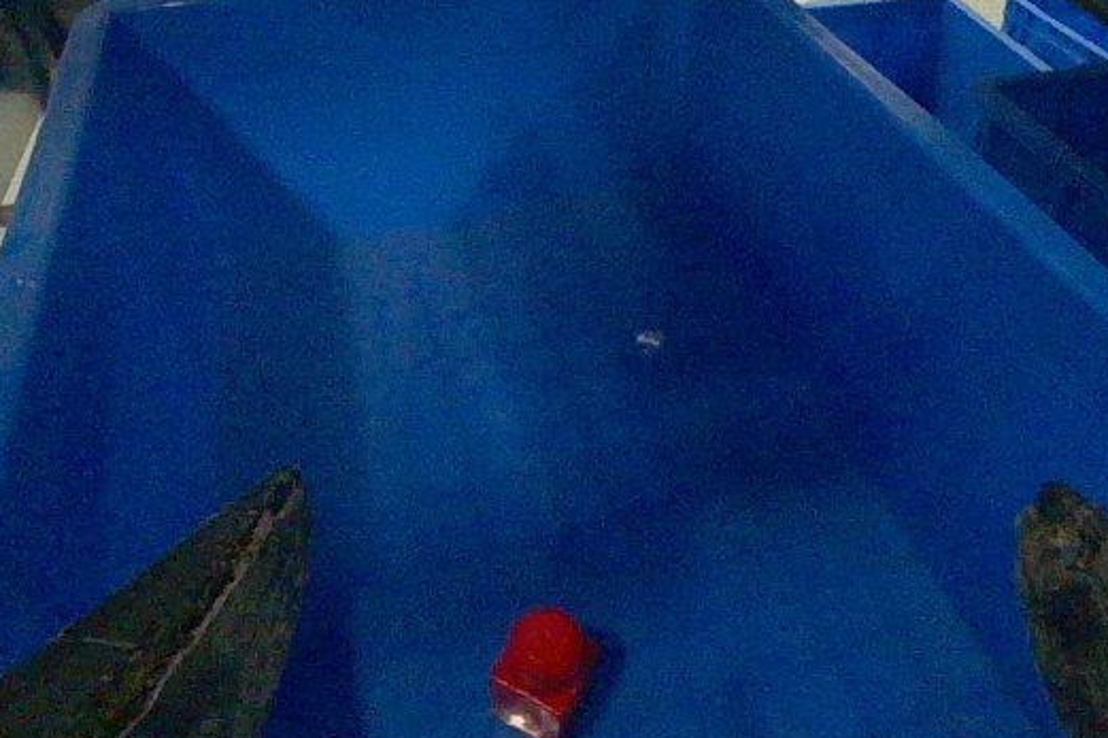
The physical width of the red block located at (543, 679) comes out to 3.5 centimetres.
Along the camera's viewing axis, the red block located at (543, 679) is 29.9 centimetres out.
